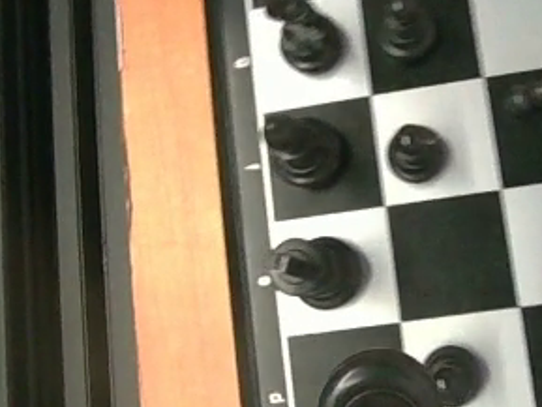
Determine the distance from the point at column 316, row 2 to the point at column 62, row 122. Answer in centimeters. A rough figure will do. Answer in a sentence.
The 3D distance between the point at column 316, row 2 and the point at column 62, row 122 comes to 10 centimetres.
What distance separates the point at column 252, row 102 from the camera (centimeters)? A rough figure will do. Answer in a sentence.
Relative to the camera, the point at column 252, row 102 sits at a depth of 21 centimetres.
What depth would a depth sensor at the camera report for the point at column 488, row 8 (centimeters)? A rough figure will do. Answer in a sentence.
The depth of the point at column 488, row 8 is 20 centimetres.
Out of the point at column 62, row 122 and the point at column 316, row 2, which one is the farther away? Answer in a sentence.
Of the point at column 62, row 122 and the point at column 316, row 2, the one with the larger depth is the point at column 62, row 122.
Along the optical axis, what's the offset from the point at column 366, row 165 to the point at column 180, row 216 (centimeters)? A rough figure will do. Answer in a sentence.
The point at column 180, row 216 is more remote from the camera than the point at column 366, row 165 by 3 centimetres.
